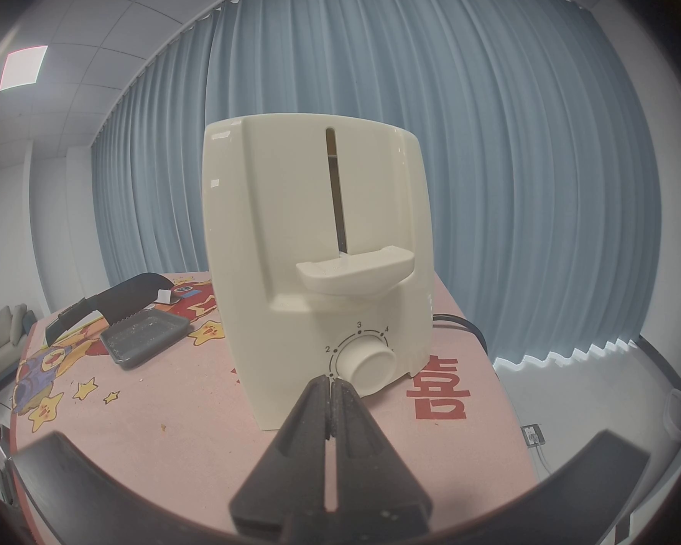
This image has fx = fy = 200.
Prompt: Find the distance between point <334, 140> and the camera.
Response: 8.1 centimetres.

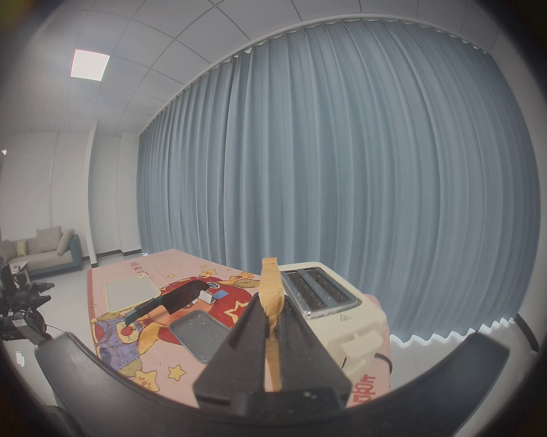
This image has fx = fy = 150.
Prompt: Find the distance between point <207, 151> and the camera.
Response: 134.8 centimetres.

